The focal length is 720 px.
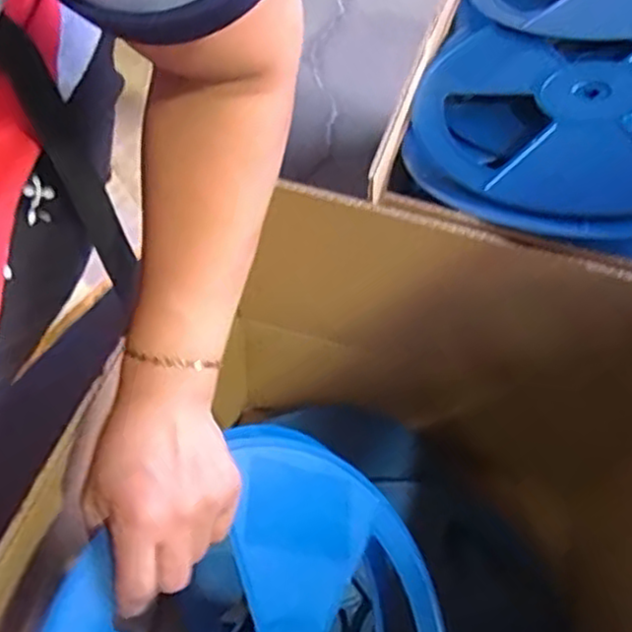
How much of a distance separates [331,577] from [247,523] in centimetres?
7.9

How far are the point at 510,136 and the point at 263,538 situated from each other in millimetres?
432

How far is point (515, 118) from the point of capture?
68.0cm

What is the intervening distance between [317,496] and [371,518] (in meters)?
0.058

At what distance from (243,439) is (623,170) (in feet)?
1.252

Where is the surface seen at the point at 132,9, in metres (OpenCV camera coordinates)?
(-0.059, -0.101, 0.237)

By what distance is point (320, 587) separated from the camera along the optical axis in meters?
0.482

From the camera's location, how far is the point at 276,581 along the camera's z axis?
45.8 centimetres

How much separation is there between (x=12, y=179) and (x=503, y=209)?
0.374m

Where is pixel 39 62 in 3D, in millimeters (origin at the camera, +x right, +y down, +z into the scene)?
(-147, -136, 391)

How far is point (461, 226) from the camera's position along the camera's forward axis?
0.578 metres

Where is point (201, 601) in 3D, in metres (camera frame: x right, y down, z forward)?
(-0.109, 0.277, 0.710)

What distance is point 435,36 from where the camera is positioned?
2.490ft

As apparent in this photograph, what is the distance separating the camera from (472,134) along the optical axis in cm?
68.8

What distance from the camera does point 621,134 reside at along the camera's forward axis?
609mm

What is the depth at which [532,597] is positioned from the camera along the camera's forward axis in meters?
0.748

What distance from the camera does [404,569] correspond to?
1.772ft
